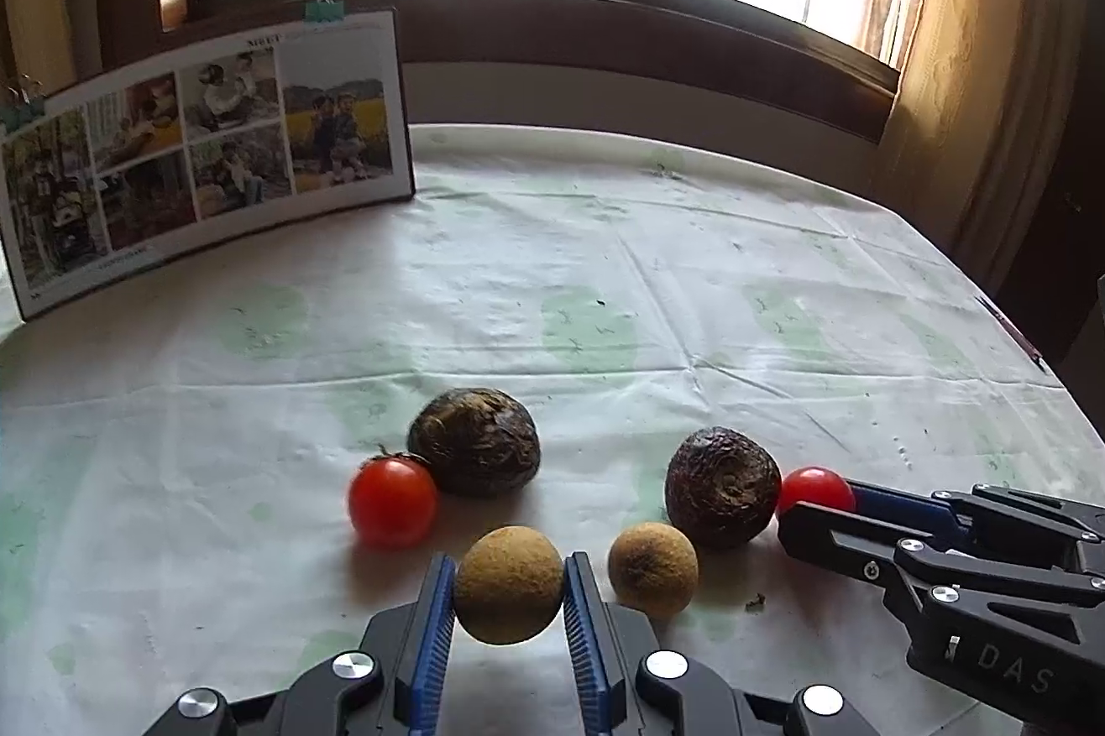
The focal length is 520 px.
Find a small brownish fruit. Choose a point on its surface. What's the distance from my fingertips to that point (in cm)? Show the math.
Where the fingertips would meet: at (505, 575), depth ≈ 13.1 cm
Small brownish fruit: at (508, 581), depth ≈ 11.1 cm
Ahead = object depth - fingertip depth = 11.1 - 13.1 = -2.0 cm
Right of the fingertips ≈ 0.1 cm
Down from the fingertips ≈ -0.4 cm
Straight-line distance = √(ahead² + right² + down²) = √((-2.0)² + 0.1² + (-0.4)²) = 2.0 cm
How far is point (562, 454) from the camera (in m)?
0.181
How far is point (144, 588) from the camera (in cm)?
13.0
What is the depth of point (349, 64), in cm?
25.8
